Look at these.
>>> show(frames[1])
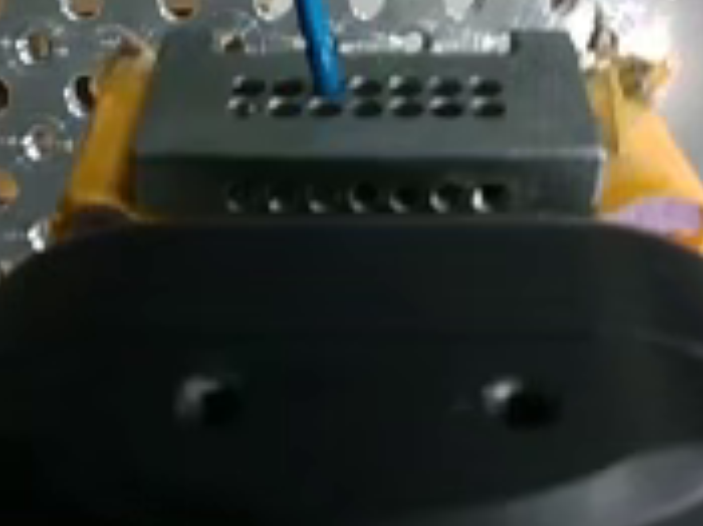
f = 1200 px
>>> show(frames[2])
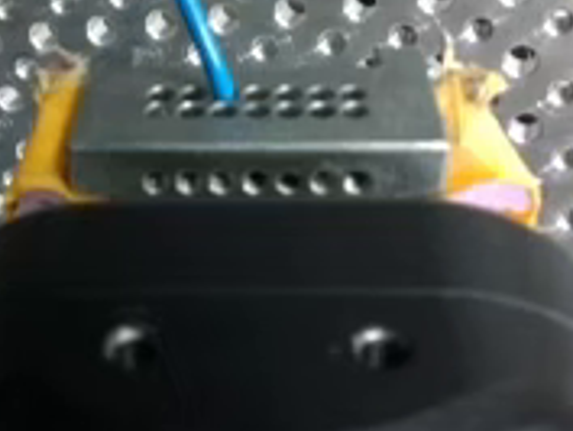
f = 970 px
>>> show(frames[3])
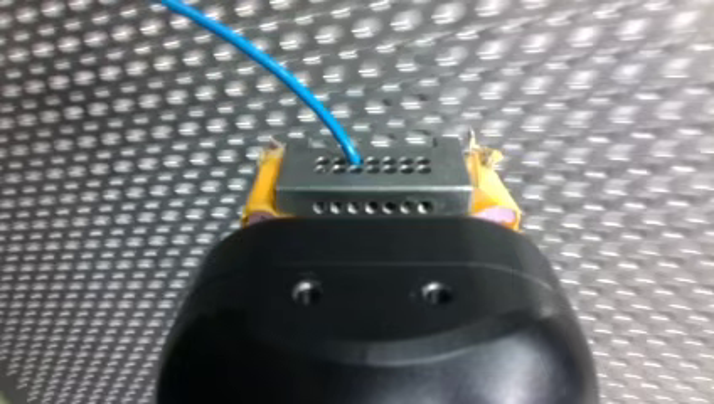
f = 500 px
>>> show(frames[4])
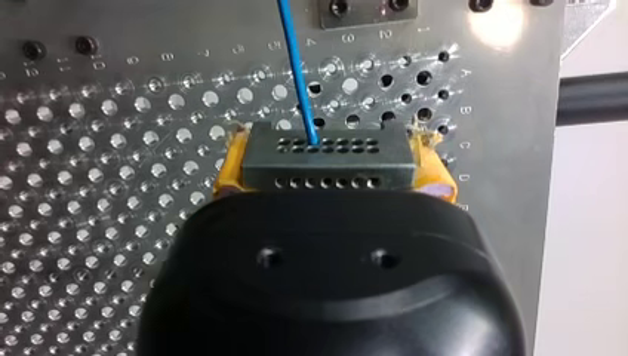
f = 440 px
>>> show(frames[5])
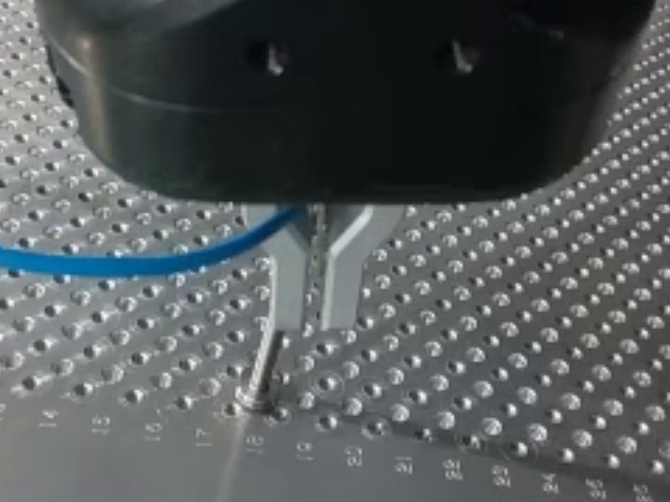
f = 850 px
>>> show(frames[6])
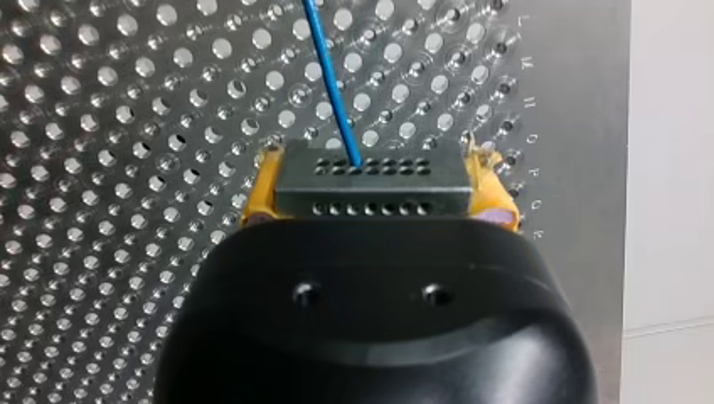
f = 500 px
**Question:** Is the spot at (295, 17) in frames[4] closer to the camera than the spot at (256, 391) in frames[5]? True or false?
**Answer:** True.

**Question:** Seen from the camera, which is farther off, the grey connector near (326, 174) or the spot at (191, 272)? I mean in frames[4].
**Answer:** The grey connector near (326, 174).

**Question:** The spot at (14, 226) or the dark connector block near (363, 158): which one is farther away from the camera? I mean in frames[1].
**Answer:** The spot at (14, 226).

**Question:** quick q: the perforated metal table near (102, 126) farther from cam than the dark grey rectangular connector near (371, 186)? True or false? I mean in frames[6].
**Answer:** True.

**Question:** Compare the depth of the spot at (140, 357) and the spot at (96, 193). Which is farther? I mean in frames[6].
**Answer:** The spot at (140, 357).

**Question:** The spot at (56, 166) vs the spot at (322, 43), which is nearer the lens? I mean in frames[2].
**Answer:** The spot at (56, 166).

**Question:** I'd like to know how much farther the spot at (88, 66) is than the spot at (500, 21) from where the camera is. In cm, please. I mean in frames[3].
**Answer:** 6.9 centimetres.

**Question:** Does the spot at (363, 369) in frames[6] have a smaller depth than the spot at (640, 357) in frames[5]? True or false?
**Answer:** True.

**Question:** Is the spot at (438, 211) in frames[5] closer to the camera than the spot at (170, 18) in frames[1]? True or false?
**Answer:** False.

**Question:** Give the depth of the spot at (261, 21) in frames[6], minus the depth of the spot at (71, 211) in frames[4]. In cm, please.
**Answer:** -4.6 centimetres.

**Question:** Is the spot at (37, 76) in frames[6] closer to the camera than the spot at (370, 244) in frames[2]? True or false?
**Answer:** False.

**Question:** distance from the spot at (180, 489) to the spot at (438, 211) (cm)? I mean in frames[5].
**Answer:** 23.2 centimetres.

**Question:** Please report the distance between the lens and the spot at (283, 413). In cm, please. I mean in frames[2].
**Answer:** 7.1 centimetres.

